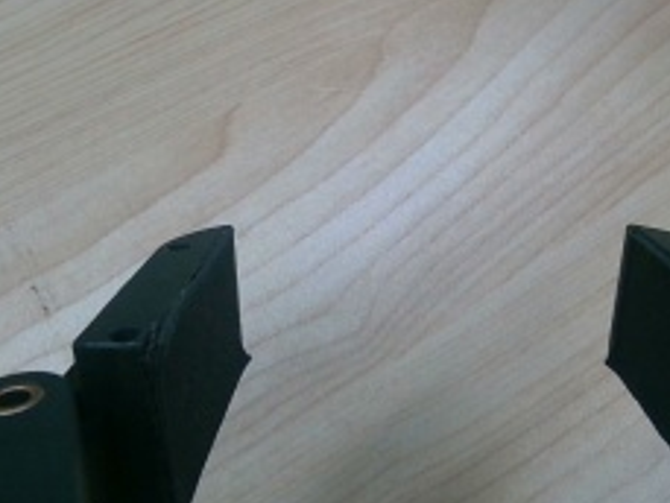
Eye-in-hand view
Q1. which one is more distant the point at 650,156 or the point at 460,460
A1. The point at 650,156 lies farther out.

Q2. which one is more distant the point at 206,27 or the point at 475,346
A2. The point at 206,27 lies farther out.

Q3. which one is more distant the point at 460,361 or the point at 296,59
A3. The point at 296,59 lies farther out.

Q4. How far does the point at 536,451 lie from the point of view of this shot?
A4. Estimated at 13.0 centimetres.

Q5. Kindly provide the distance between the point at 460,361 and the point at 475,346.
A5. Approximately 0.5 centimetres.

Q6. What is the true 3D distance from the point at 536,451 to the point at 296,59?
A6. Straight line: 12.5 centimetres.

